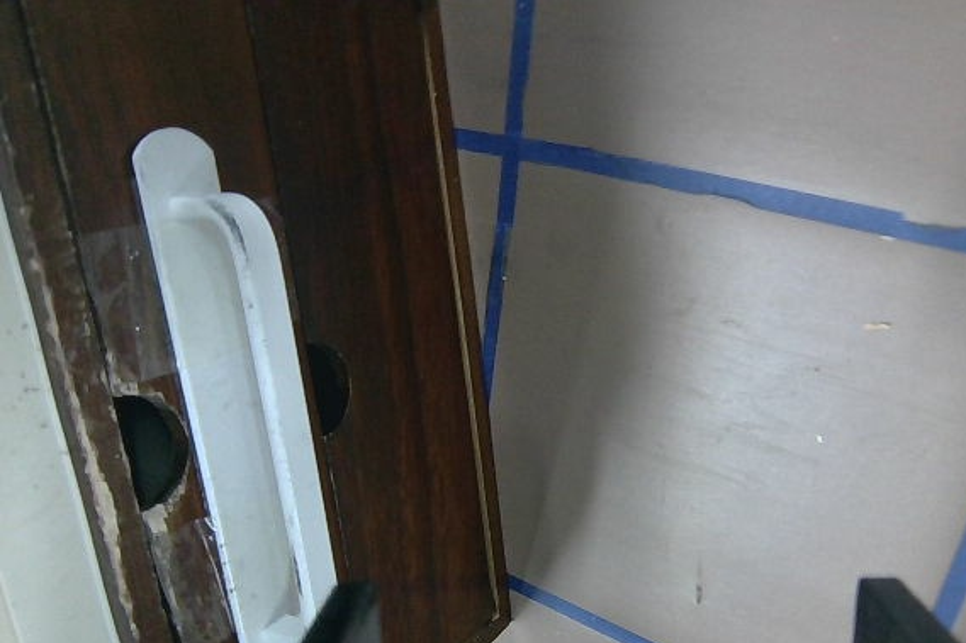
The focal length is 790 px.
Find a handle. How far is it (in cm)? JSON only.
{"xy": [213, 240], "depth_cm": 25.1}
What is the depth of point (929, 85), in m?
0.28
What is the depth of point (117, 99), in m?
0.24
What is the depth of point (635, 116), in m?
0.34
